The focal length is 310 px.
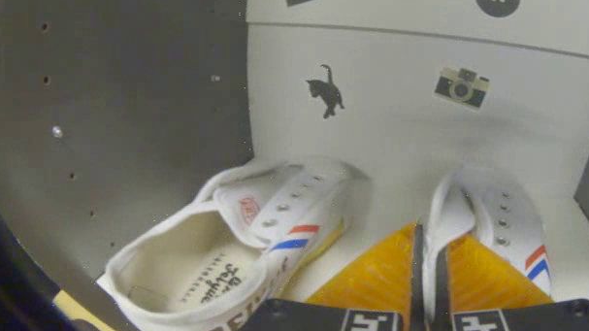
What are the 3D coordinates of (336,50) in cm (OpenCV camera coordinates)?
(3.2, -11.1, 25.0)

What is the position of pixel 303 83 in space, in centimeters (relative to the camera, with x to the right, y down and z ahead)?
(0.6, -8.4, 28.0)

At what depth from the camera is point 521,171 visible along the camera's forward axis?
223 millimetres

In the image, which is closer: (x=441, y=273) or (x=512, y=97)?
(x=441, y=273)

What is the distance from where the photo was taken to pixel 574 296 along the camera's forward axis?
119 millimetres

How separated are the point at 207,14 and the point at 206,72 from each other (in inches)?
2.20

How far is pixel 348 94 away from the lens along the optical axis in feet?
0.864

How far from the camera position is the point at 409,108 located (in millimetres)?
244

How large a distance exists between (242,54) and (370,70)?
13.1 cm

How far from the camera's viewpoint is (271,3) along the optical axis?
0.258m

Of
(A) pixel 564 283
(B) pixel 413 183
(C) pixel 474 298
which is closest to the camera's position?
(C) pixel 474 298

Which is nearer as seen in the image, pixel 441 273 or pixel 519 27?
pixel 441 273

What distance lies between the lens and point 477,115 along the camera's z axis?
0.718 feet

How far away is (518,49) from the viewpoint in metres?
0.177

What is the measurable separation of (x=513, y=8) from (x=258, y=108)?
0.261 meters

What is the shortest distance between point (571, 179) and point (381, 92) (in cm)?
20.2

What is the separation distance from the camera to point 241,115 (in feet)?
1.045

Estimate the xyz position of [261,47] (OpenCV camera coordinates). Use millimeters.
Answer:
(-39, -125, 284)

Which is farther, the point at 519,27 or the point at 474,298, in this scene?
the point at 519,27

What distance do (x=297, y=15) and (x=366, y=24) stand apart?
0.219ft

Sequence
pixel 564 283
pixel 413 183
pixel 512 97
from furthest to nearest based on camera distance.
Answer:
pixel 413 183 > pixel 512 97 > pixel 564 283

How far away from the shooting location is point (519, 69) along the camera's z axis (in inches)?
7.24

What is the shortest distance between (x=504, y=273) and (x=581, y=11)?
23.6 centimetres
